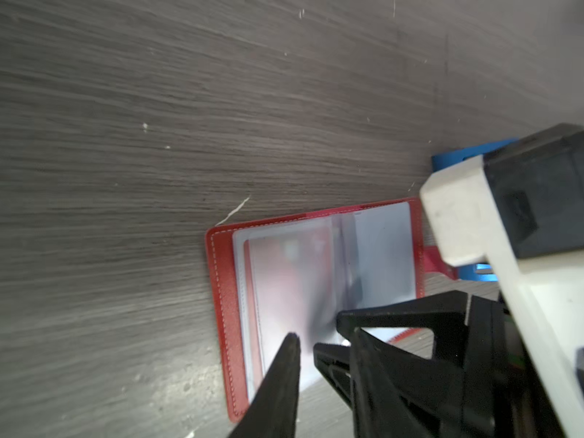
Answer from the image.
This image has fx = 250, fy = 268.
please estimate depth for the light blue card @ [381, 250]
I'd say 18.1 centimeters.
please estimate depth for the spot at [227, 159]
I'd say 14.0 centimeters.
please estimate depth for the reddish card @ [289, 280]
I'd say 15.6 centimeters.
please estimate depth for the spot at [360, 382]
I'd say 7.1 centimeters.
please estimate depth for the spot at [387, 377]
I'd say 6.9 centimeters.
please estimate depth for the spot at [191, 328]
I'd say 13.8 centimeters.
